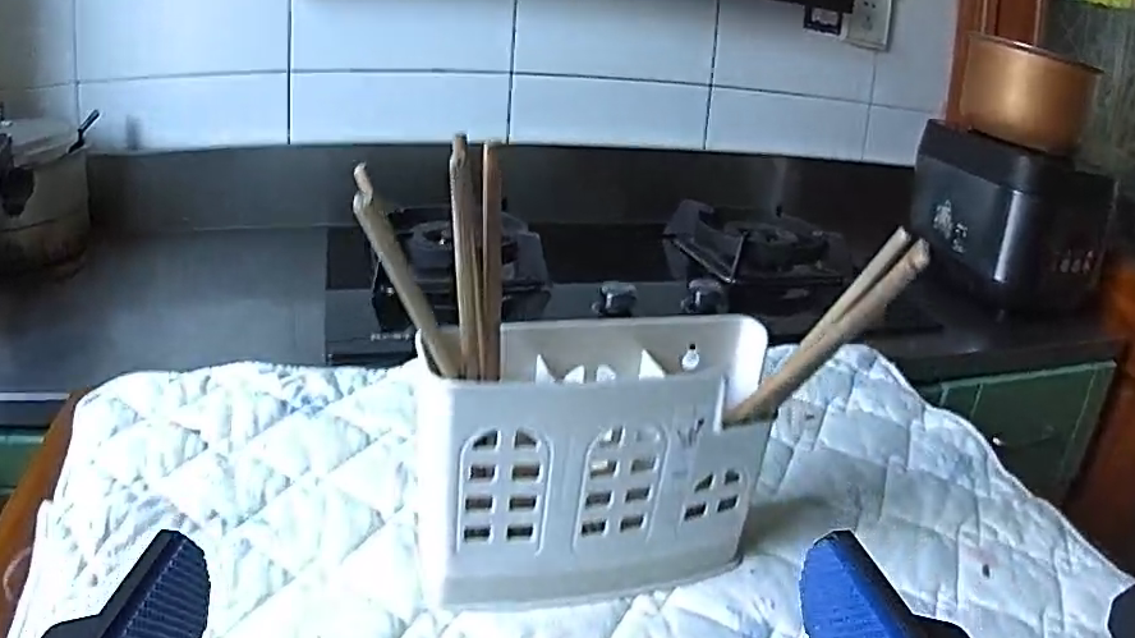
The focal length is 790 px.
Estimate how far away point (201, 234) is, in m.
1.062
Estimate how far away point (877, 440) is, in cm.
58.7
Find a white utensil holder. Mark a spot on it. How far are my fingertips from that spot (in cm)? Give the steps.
Where the fingertips would meet: at (503, 528), depth ≈ 13.1 cm
White utensil holder: at (592, 473), depth ≈ 38.7 cm
Forward = object depth - fingertip depth = 38.7 - 13.1 = 25.6 cm
Right of the fingertips ≈ 4.4 cm
Down from the fingertips ≈ 4.1 cm
Straight-line distance = √(forward² + right² + down²) = √(25.6² + 4.4² + 4.1²) = 26.3 cm
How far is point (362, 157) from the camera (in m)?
1.109
